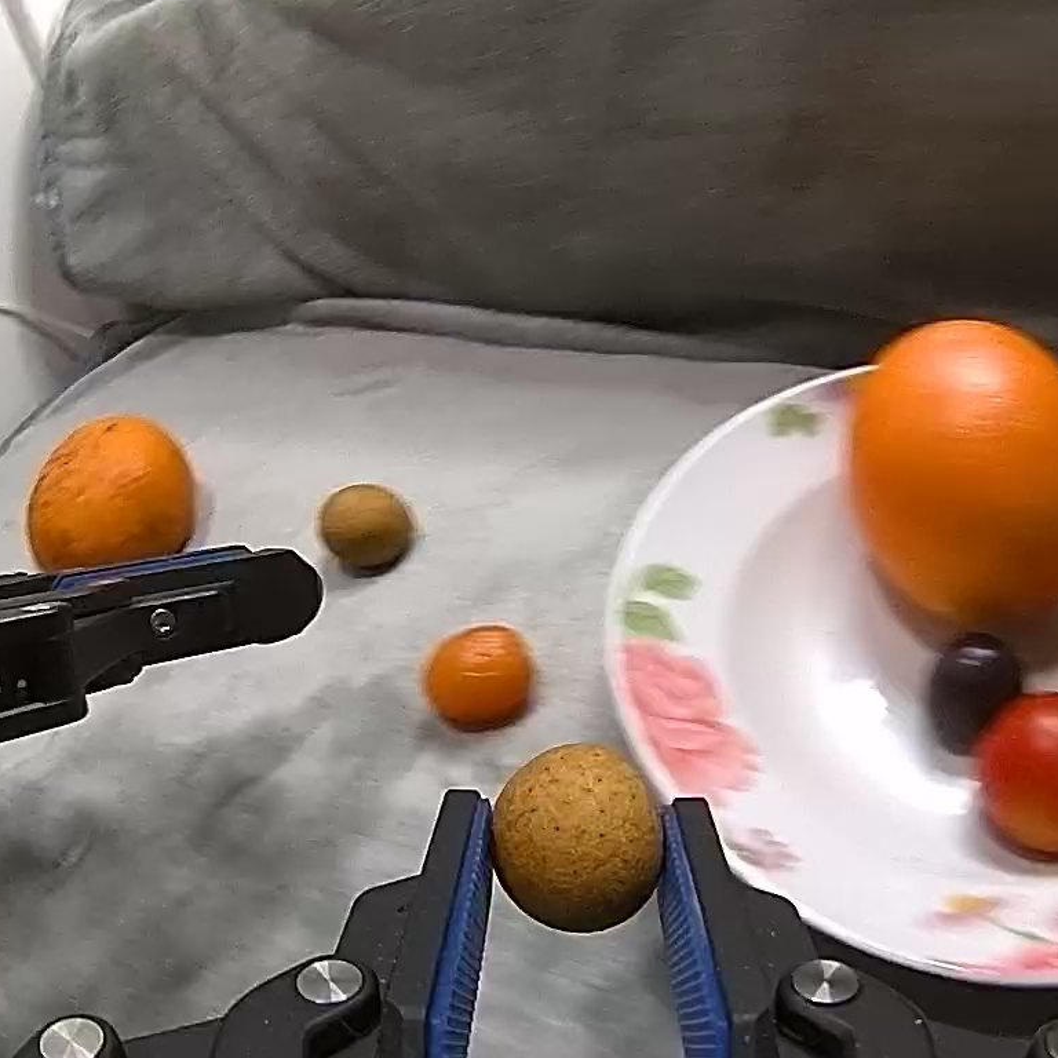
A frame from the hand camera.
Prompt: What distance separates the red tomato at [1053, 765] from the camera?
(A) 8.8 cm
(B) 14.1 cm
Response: (B)

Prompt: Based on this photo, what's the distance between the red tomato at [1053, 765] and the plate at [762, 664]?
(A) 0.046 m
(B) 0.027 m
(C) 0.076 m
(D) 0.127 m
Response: (C)

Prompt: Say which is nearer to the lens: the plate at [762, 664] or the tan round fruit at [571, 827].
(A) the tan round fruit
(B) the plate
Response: (A)

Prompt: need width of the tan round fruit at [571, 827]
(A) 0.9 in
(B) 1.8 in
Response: (A)

